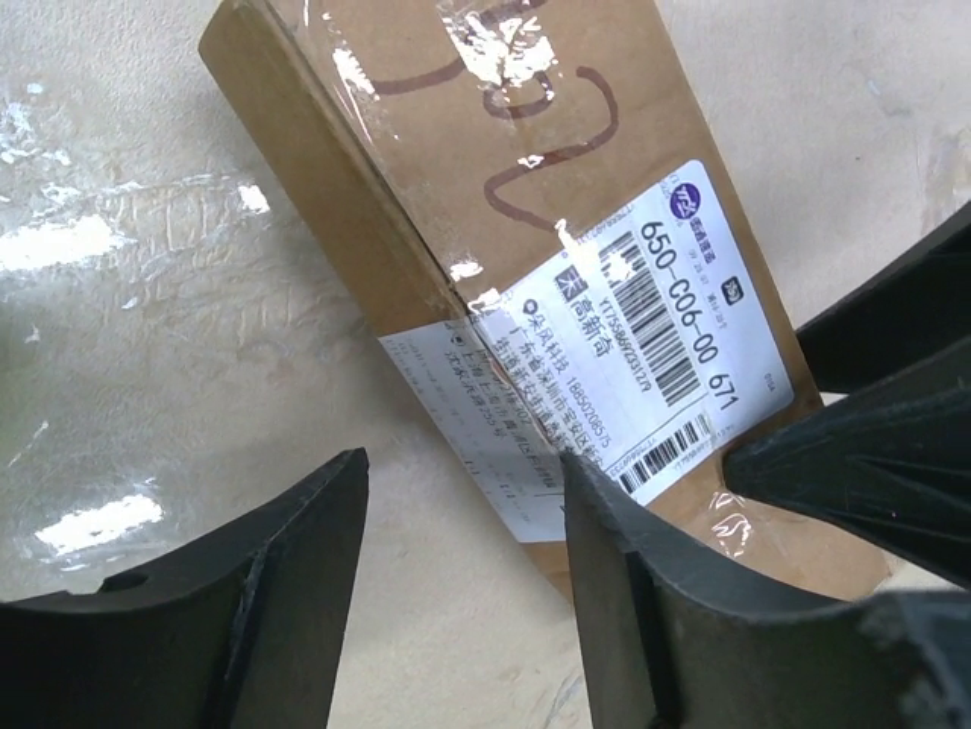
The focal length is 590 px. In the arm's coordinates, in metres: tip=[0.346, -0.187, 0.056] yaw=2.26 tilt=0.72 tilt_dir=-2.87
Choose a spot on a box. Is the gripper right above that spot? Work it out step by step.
Box: at (504, 170)
Where the gripper would land: (447, 450)
Offset right in the image ≈ 0.004 m
Offset up in the image ≈ 0.069 m
Image right, in the arm's axes = (cos(yaw), sin(yaw)) = (cos(2.26), sin(2.26)) = (-0.636, 0.772)
Image up, in the arm's axes = (-sin(yaw), cos(yaw)) = (-0.772, -0.636)
Move = offset right · image right + offset up · image up = 0.004 · (-0.636, 0.772) + 0.069 · (-0.772, -0.636) = (-0.056, -0.041) m
New position = tip + move = (0.346, -0.187) + (-0.056, -0.041) = (0.290, -0.228) m
Distance to move = √((-0.056)² + (-0.041)²) = 0.069 m
Lined up (within 0.02 m)? 0.069 ≥ 0.02, so no
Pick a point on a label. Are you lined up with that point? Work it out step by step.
Label: at (634, 348)
Where the gripper would land: (447, 450)
Offset right in the image ≈ 0.038 m
Offset up in the image ≈ 0.031 m
Image right, in the arm's axes = (cos(yaw), sin(yaw)) = (cos(2.26), sin(2.26)) = (-0.636, 0.772)
Image up, in the arm's axes = (-sin(yaw), cos(yaw)) = (-0.772, -0.636)
Move = offset right · image right + offset up · image up = 0.038 · (-0.636, 0.772) + 0.031 · (-0.772, -0.636) = (-0.048, 0.010) m
New position = tip + move = (0.346, -0.187) + (-0.048, 0.010) = (0.298, -0.177) m
Distance to move = √((-0.048)² + 0.010²) = 0.049 m
Lined up (within 0.02 m)? 0.049 ≥ 0.02, so no
